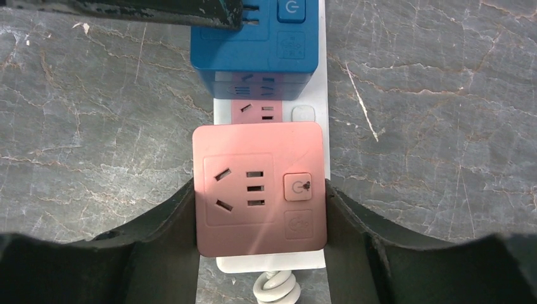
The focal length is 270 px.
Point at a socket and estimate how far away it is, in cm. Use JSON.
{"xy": [254, 221], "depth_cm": 11.9}
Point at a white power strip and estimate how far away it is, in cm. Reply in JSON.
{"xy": [308, 107], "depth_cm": 18.4}
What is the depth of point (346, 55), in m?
0.221
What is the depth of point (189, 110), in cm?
20.9
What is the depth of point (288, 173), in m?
0.120
